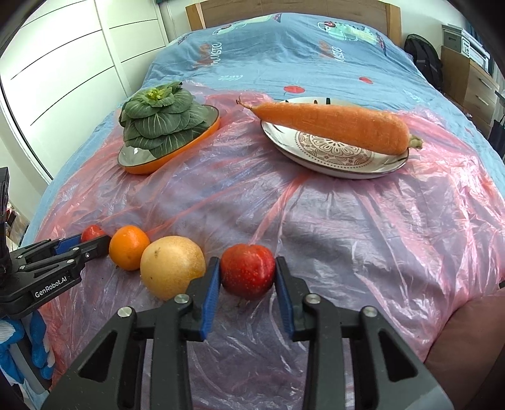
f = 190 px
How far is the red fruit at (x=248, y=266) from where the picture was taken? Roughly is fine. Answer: Roughly 100 mm.
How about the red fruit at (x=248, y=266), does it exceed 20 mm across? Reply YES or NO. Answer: YES
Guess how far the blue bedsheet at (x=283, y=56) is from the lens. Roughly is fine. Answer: Its depth is about 543 mm.
